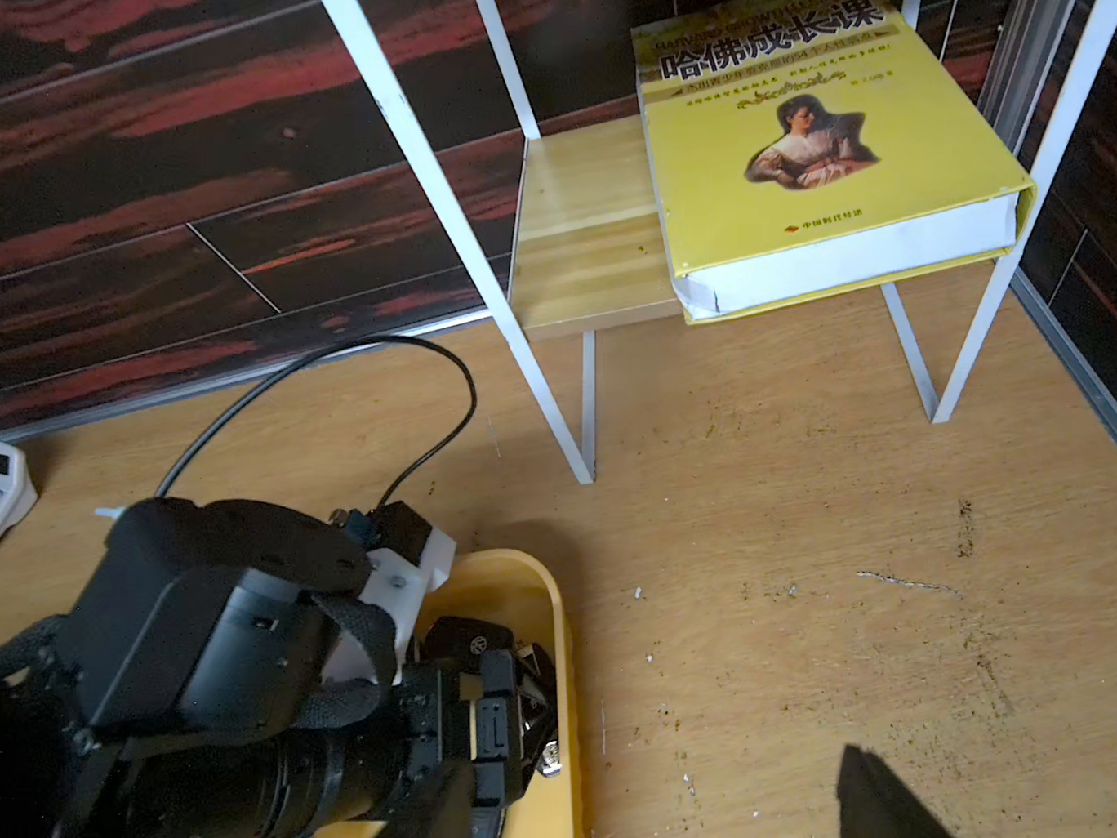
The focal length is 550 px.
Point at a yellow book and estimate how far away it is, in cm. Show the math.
Location: (822, 142)
Endpoints: (653, 176), (970, 102)
Size in pixels = √((970 - 653)² + (176 - 102)²) = 326 px
True size ≈ 16.9 cm
Distance from the camera = focal length × true size / size in pixels = 550 × 16.9 / 326 = 28.5 cm
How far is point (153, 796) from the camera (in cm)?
17.6
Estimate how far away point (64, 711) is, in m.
0.165
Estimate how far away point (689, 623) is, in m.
0.388
